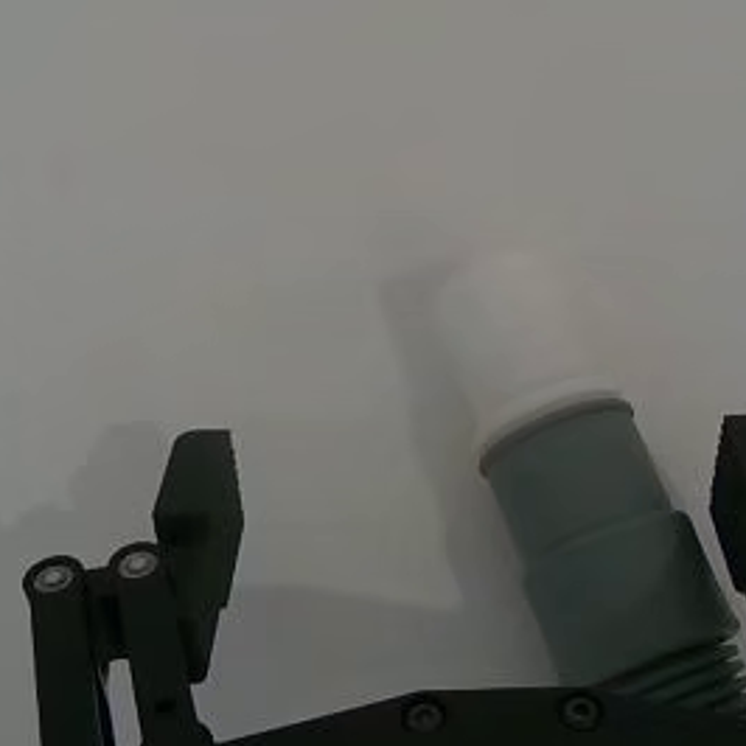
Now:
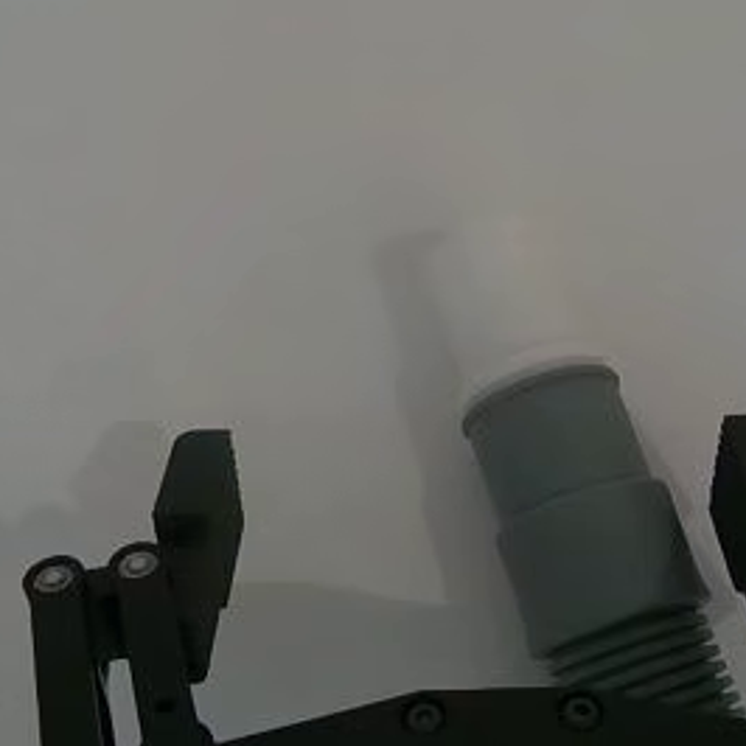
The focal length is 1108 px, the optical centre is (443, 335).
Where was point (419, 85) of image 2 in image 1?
[426, 99]
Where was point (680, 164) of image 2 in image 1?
[686, 178]
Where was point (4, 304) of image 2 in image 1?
[11, 317]
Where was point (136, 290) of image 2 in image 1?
[143, 303]
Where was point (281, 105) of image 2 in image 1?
[289, 119]
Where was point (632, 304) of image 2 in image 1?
[639, 318]
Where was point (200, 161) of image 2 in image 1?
[208, 174]
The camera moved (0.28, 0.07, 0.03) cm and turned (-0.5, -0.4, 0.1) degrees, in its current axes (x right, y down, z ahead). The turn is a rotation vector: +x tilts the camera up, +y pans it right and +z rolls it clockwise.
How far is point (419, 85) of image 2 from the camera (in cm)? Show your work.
Match in image 1: (426, 99)
Lens distortion: small
Corrected for the turn = (426, 99) rotated by (0.5, 0.4, -0.1) degrees = (433, 89)
Shift in x = 433 − 419 = 14 px
Pixels from centre = 433 − 443 = -10 px
Depth = (focal length × move right − pixels from centre × move ahead) / shift = (1108 × 0.28 − (-10) × 0.03) / 14 = (310.24 − (-0.3)) / 14 = 310.54 / 14 = 22.2 cm
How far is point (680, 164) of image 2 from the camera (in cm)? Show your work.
Match in image 1: (686, 178)
Lens distortion: small
Corrected for the turn = (686, 178) rotated by (0.5, 0.4, -0.1) degrees = (694, 167)
Shift in x = 694 − 680 = 14 px
Pixels from centre = 694 − 443 = 251 px
Depth = (focal length × move right − pixels from centre × move ahead) / shift = (1108 × 0.28 − 251 × 0.03) / 14 = (310.24 − 7.53) / 14 = 302.71 / 14 = 21.6 cm
